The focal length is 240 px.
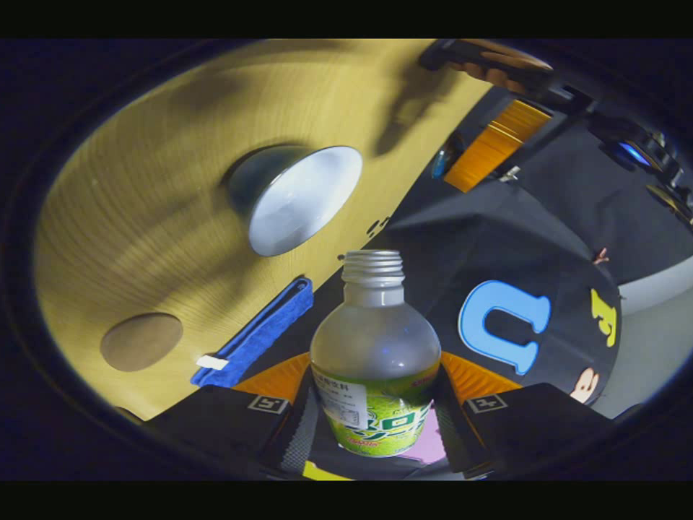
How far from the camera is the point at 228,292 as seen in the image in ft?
0.82

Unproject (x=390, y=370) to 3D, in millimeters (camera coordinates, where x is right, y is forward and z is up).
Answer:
(17, 84, -52)

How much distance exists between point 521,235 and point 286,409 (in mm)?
688

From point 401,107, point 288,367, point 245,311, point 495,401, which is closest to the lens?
point 495,401

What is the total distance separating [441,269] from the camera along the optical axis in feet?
1.89

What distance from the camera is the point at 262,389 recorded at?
0.288ft

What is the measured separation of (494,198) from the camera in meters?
0.53

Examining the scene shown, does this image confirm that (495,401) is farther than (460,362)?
No

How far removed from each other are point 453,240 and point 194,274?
58.7cm

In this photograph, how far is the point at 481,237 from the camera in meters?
0.54

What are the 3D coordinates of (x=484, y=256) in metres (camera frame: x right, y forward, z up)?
(0.365, 0.532, 0.012)

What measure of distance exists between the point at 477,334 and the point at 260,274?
1.757ft

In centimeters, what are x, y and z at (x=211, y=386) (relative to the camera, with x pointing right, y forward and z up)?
(-6.4, 7.5, -6.3)

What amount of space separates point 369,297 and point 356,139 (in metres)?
0.22

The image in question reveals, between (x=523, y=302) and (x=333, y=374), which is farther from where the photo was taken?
(x=523, y=302)

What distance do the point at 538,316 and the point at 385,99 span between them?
692mm

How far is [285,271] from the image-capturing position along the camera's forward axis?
0.35 m

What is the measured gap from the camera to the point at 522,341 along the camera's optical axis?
0.45 m

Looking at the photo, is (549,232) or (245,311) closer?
(245,311)

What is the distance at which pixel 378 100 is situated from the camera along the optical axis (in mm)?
189

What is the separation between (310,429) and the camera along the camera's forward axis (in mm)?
77

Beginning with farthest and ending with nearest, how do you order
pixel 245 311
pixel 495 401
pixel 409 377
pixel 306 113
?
pixel 245 311
pixel 306 113
pixel 409 377
pixel 495 401
